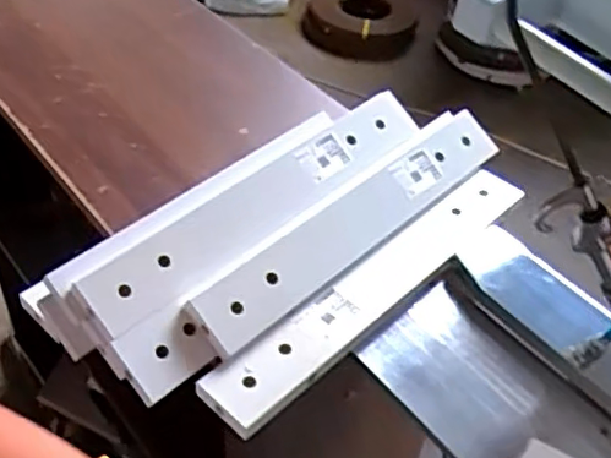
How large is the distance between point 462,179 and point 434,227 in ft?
0.25

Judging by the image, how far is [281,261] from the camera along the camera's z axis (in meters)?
0.69

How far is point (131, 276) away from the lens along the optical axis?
641mm

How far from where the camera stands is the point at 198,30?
41.84 inches

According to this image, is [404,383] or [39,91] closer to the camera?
[404,383]

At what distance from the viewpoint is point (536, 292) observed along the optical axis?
0.73 m

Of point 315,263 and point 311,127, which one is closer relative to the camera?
point 315,263

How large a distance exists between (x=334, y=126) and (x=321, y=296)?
0.20 metres

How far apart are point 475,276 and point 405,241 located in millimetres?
74

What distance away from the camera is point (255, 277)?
673mm

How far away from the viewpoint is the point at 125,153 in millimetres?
860

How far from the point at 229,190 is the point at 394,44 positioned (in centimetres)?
201.5

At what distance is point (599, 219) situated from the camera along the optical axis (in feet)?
1.85

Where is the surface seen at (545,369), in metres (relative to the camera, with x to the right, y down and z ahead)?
(0.216, 0.127, 0.705)

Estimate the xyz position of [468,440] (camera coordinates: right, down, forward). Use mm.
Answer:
(132, 173, 632)

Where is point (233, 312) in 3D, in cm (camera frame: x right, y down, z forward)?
(-6.3, 7.3, 65.4)

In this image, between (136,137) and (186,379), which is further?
(136,137)

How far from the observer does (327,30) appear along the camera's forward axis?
2542mm

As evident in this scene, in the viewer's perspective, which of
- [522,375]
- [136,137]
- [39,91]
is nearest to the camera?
[522,375]

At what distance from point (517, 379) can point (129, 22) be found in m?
0.79

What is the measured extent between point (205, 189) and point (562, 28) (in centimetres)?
33.9

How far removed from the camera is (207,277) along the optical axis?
65.6 cm

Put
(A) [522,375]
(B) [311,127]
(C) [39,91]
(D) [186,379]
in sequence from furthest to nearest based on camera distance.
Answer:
1. (C) [39,91]
2. (B) [311,127]
3. (A) [522,375]
4. (D) [186,379]
